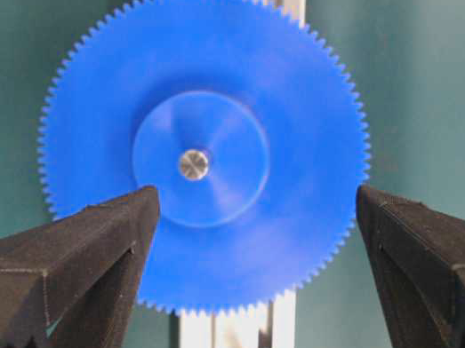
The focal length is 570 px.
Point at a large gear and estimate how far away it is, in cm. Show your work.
Pixel: (198, 95)
Edges: (90, 34), (326, 260)
Size in the image = sqrt((326 - 90)^2 + (260 - 34)^2) = 327 px
Real size: about 14.8 cm
Depth = focal length * real size / size in the image = 570 * 14.8 / 327 = 25.8 cm
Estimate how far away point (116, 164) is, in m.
0.26
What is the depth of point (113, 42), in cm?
25.1
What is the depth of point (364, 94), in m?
0.30
